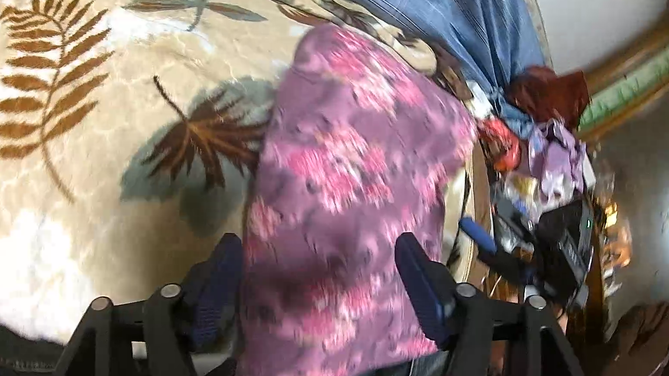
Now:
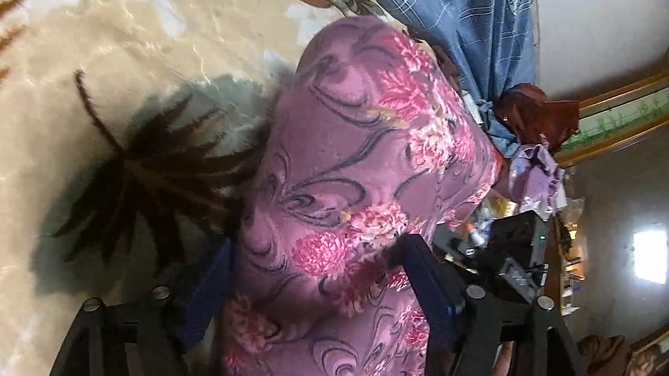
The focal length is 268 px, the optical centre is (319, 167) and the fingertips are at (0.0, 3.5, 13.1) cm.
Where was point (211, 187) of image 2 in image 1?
[241, 141]
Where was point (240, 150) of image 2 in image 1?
[259, 121]
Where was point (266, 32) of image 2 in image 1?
[274, 48]
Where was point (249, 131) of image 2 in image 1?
[265, 110]
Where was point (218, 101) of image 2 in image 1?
[243, 92]
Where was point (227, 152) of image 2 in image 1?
[251, 122]
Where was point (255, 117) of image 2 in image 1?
[268, 101]
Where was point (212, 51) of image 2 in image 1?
[236, 62]
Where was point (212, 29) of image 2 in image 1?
[234, 49]
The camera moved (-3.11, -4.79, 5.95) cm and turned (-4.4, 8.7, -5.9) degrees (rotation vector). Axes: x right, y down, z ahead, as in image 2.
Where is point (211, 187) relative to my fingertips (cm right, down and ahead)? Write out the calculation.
In image 1: (241, 141)
Lens distortion: small
Corrected for the turn = (241, 141) rotated by (4.4, -8.7, 5.9) degrees = (198, 107)
Disparity in y = 107 - 187 = -80 px
Pixels from centre = 107 - 167 = -60 px
Depth = (focal length × move down - pixels from centre × move ahead) / disparity = (268 × (-4.79) - (-60) × 5.95) / (-80) = (-1283.72 - (-357)) / (-80) = -926.72 / (-80) = 11.6 cm
Right of the camera ≈ -4.9 cm
Down from the camera ≈ 0.9 cm
From the fingertips = (right, down, depth) - fingertips = (-4.9, 0.9, 11.6) - (0.0, 3.5, 13.1) = (-4.9, -2.6, -1.5) cm
Is that point where the fingertips would close? no
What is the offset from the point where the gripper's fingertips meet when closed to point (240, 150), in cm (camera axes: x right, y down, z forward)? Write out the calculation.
In image 1: (259, 121)
Lens distortion: small
Corrected for the turn = (259, 121) rotated by (4.4, -8.7, 5.9) degrees = (220, 88)
Disparity in y = 88 - 150 = -62 px
Pixels from centre = 88 - 167 = -79 px
Depth = (focal length × move down - pixels from centre × move ahead) / disparity = (268 × (-4.79) - (-79) × 5.95) / (-62) = (-1283.72 - (-470.05)) / (-62) = -813.67 / (-62) = 13.1 cm
Right of the camera ≈ -4.0 cm
Down from the camera ≈ -0.9 cm
From the fingertips = (right, down, depth) - fingertips = (-4.0, -0.9, 13.1) - (0.0, 3.5, 13.1) = (-4.0, -4.4, 0.0) cm
Is that point where the fingertips would close? no
